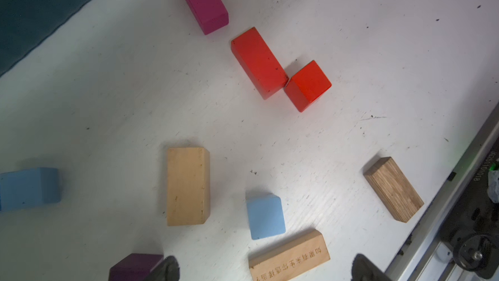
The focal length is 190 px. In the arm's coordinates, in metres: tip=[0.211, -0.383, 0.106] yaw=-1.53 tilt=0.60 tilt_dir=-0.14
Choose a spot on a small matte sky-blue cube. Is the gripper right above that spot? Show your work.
Small matte sky-blue cube: pixel (264, 208)
Spot straight below the gripper: (257, 231)
Offset right in the picture ~ 0.007 m
Offset up in the picture ~ 0.018 m
Picture right, in the arm's axes = (cos(yaw), sin(yaw)) = (cos(-1.53), sin(-1.53)) = (0.041, -0.999)
Picture up, in the arm's axes = (-sin(yaw), cos(yaw)) = (0.999, 0.041)
Move = offset right * picture right + offset up * picture up = 0.007 * (0.041, -0.999) + 0.018 * (0.999, 0.041) = (0.018, -0.006) m
Goal = tip + move = (0.211, -0.383) + (0.018, -0.006) = (0.229, -0.389) m
Distance to move = sqrt(0.018**2 + (-0.006)**2) = 0.019 m
Lined up (within 0.02 m)? 0.019 < 0.02, so yes
